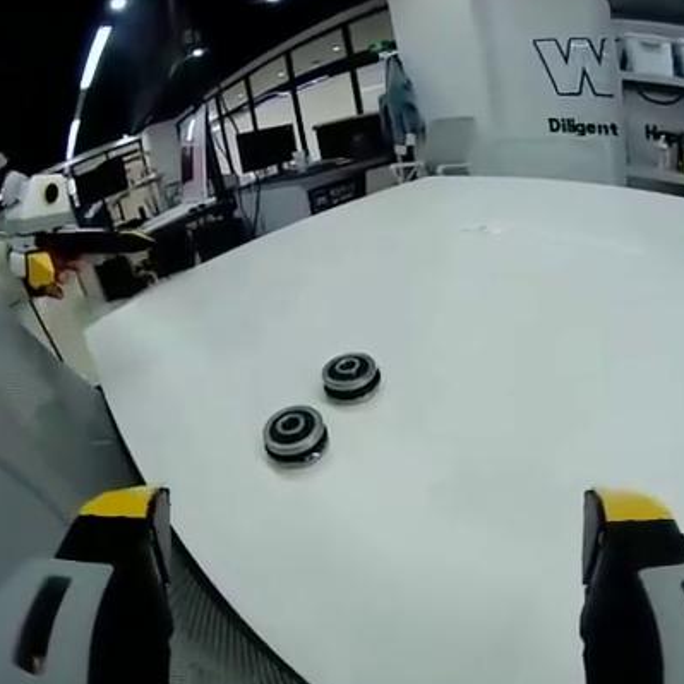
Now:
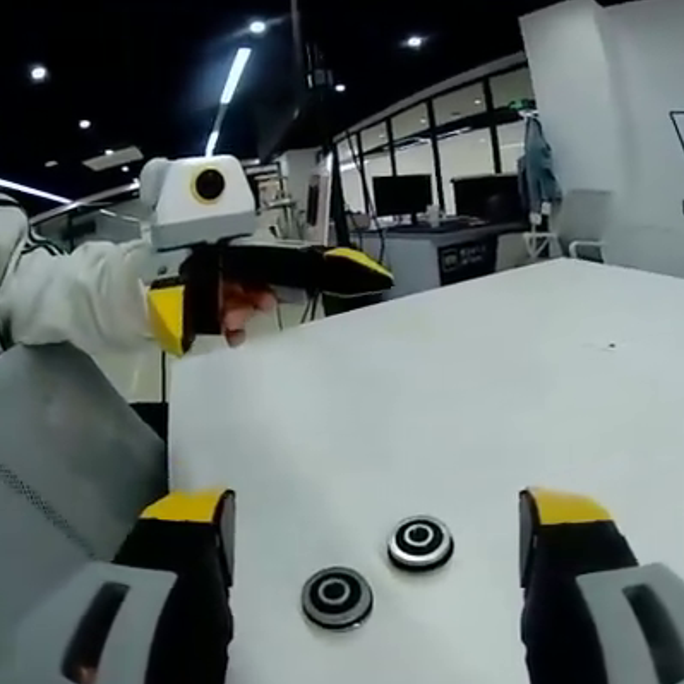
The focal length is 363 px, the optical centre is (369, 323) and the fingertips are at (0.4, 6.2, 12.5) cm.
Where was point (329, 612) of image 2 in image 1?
[289, 442]
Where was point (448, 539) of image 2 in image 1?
[373, 368]
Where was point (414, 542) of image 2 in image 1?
[343, 371]
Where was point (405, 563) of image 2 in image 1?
[342, 390]
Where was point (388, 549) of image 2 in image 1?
[324, 384]
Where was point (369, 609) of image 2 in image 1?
[324, 433]
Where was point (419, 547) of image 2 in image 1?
[348, 374]
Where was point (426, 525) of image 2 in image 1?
[352, 358]
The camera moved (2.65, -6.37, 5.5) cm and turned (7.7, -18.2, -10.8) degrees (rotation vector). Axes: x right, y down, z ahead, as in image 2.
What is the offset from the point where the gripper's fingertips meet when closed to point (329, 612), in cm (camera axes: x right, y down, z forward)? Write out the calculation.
Match in image 1: (289, 442)
Lens distortion: too large to triangulate
Estimated depth ≈ 15.6 cm
Right of the camera ≈ -2.2 cm
Down from the camera ≈ 16.4 cm
Offset = (right, down, depth) − fingertips = (-2.2, 16.4, 15.6) − (0.4, 6.2, 12.5) = (-2.6, 10.2, 3.1) cm
Between the fingers? no
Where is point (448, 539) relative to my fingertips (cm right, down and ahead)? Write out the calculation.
Match in image 1: (373, 368)
Lens distortion: too large to triangulate
Estimated depth ≈ 19.9 cm
Right of the camera ≈ 5.1 cm
Down from the camera ≈ 13.9 cm
Offset = (right, down, depth) − fingertips = (5.1, 13.9, 19.9) − (0.4, 6.2, 12.5) = (4.7, 7.7, 7.4) cm
Between the fingers? no
